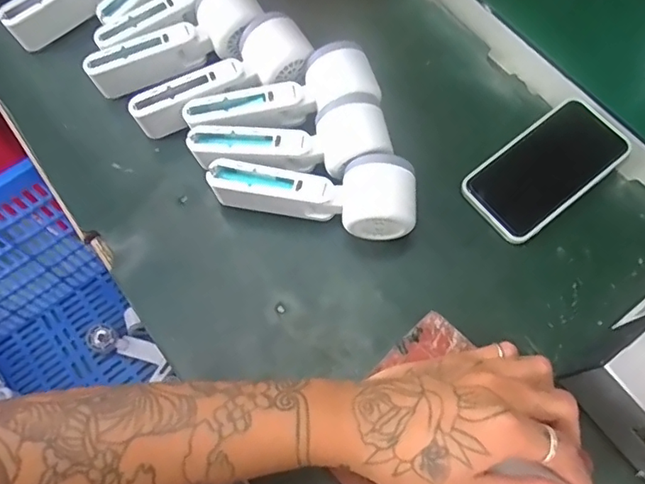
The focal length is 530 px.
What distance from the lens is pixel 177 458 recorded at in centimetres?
30.5

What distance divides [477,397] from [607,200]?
25.2 cm

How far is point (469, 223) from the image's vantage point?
0.447 m

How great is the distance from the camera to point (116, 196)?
18.43 inches

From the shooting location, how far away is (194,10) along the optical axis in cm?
48.8

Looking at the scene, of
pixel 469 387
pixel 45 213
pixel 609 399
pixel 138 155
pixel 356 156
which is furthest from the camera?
pixel 45 213

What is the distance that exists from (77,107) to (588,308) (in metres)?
0.481

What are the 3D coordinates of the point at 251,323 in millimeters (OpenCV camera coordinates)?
(-57, 66, 424)

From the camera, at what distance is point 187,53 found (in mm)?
484

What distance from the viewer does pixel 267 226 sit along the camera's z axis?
453 millimetres

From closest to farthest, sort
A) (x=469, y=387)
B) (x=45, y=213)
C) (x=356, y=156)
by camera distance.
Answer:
(x=469, y=387) → (x=356, y=156) → (x=45, y=213)

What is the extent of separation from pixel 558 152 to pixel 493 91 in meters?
0.088

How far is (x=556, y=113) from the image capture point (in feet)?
1.558

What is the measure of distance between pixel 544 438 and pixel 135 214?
0.361m

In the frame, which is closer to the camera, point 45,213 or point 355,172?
point 355,172

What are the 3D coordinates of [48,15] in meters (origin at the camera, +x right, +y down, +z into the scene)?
(-0.259, -0.215, 0.505)

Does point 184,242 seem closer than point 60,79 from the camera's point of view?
Yes

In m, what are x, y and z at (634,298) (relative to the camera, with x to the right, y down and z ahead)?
(0.253, 0.046, 0.423)

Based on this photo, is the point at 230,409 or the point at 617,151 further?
the point at 617,151

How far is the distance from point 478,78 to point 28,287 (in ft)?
3.224

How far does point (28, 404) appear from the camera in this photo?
0.319 meters

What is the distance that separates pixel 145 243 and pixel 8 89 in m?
0.225

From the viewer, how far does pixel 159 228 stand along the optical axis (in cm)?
45.7
